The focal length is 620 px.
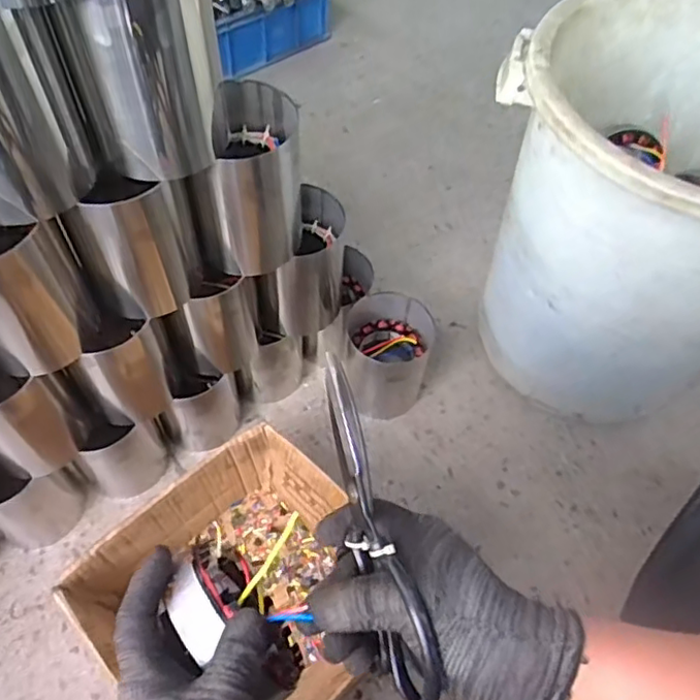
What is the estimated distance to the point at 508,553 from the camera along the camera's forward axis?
86.4 centimetres

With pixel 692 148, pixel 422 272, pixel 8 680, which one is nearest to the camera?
pixel 8 680

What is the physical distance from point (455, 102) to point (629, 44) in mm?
657

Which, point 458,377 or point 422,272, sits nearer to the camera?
point 458,377

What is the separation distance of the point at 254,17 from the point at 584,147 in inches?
40.35

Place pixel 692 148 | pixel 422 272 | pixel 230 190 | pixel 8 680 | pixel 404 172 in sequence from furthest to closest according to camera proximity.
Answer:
pixel 404 172, pixel 422 272, pixel 692 148, pixel 8 680, pixel 230 190

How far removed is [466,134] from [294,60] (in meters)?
0.432

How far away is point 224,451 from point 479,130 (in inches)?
37.41

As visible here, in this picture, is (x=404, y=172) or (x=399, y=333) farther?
(x=404, y=172)

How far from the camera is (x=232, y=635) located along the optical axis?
1.163 ft

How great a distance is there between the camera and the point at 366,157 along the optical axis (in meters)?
1.296

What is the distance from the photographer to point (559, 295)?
2.484 ft

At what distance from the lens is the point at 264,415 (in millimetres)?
954

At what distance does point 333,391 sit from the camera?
379 millimetres

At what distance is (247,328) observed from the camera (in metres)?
0.797

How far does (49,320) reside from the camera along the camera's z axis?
58.9 cm

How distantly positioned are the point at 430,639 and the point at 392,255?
0.888 metres

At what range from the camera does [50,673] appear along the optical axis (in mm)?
746

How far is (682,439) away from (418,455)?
406 mm

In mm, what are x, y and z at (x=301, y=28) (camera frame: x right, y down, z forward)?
(-113, -755, 1448)

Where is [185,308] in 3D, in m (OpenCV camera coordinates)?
(-0.190, -0.048, 0.709)

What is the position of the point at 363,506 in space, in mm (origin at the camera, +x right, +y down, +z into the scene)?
(8, 93, 368)

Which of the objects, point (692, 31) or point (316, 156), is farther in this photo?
point (316, 156)
